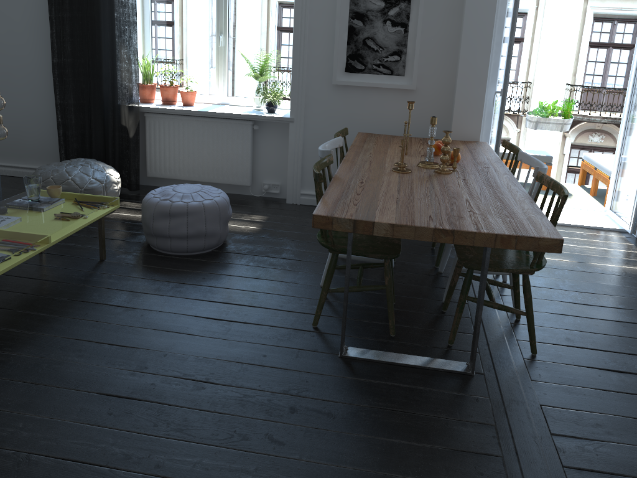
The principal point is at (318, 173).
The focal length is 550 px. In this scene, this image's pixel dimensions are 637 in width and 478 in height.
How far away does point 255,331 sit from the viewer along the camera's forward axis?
9.02ft

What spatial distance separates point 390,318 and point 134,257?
1751mm

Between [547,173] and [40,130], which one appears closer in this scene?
[40,130]

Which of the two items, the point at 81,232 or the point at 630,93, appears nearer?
the point at 81,232

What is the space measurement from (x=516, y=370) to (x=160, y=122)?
3619 millimetres

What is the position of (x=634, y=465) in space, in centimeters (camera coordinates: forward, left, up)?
(198, -115, -105)

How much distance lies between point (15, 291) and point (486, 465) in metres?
2.53

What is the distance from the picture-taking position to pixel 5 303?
2.88 m

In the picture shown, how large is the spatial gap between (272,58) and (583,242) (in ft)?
10.2

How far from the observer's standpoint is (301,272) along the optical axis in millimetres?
3450

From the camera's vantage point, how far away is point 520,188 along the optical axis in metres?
2.93

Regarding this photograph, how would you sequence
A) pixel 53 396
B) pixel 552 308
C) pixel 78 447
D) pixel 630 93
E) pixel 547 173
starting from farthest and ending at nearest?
pixel 547 173 → pixel 630 93 → pixel 552 308 → pixel 53 396 → pixel 78 447

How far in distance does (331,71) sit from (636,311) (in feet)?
9.07

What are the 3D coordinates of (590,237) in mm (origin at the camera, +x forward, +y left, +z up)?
(4403, -2183, -512)

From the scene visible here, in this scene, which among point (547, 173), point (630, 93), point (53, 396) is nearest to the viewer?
point (53, 396)

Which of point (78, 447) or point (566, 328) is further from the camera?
point (566, 328)

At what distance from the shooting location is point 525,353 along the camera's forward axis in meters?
2.67

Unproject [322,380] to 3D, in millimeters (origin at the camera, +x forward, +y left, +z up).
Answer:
(2379, -18, -898)

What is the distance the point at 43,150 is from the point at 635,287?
16.4ft

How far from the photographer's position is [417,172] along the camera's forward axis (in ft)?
10.5

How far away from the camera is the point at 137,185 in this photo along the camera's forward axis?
4.94 m

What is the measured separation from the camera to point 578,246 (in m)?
4.18

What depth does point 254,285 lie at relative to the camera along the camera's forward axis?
325cm
